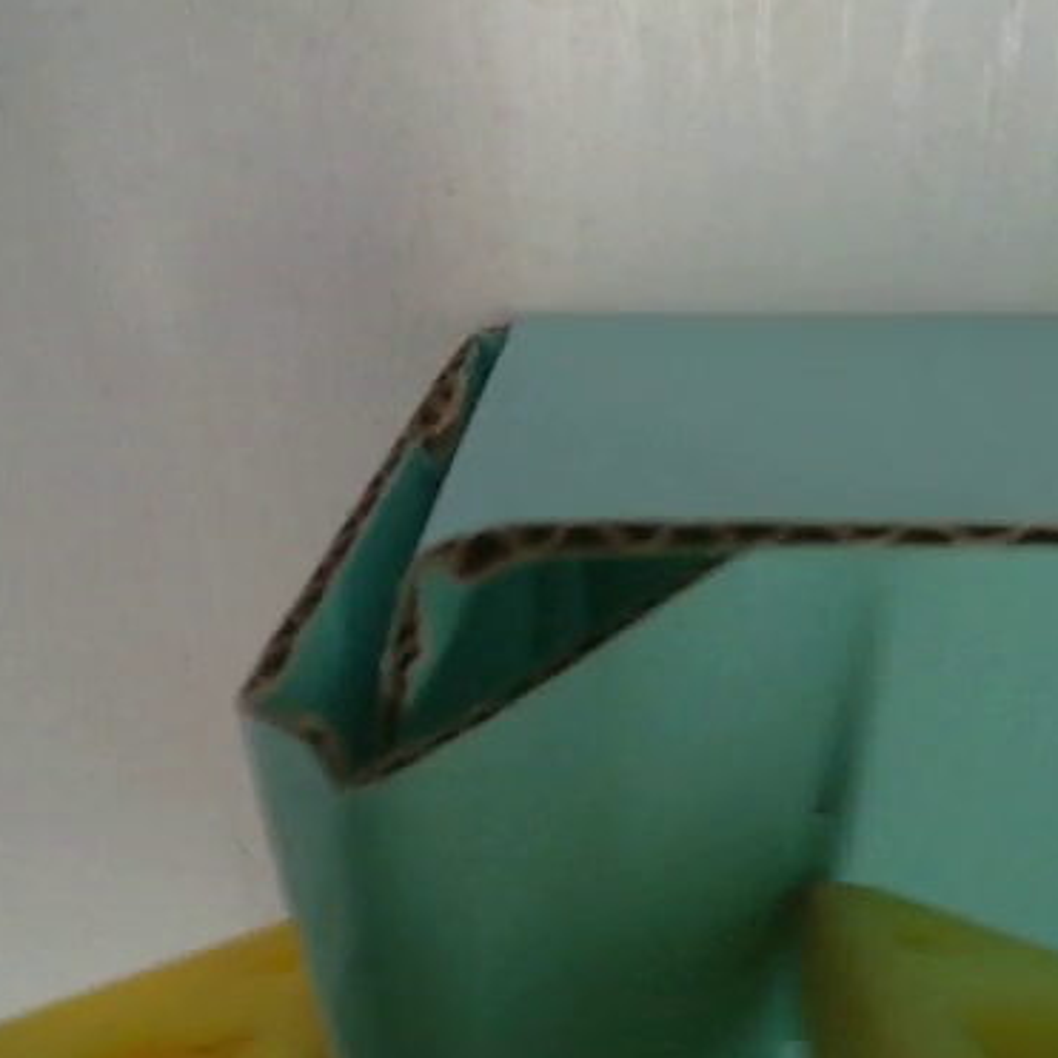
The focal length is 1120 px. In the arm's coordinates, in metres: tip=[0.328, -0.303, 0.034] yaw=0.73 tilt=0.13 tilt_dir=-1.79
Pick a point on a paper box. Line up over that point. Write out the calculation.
Paper box: pixel (1030, 711)
Spot straight below the gripper: (587, 953)
Gap right in the image: about 0.037 m
Gap up in the image: about 0.015 m
Image right, in the arm's axes = (cos(yaw), sin(yaw)) = (cos(0.73), sin(0.73)) = (0.745, 0.667)
Image up, in the arm's axes = (-sin(yaw), cos(yaw)) = (-0.667, 0.745)
Move = gap right * image right + gap up * image up = 0.037 * (0.745, 0.667) + 0.015 * (-0.667, 0.745) = (0.018, 0.036) m
New position = tip + move = (0.328, -0.303) + (0.018, 0.036) = (0.346, -0.267) m
Length of the move = sqrt(0.018^2 + 0.036^2) = 0.040 m
Lined up before the move (within 0.02 m)? 0.040 >= 0.02, so no
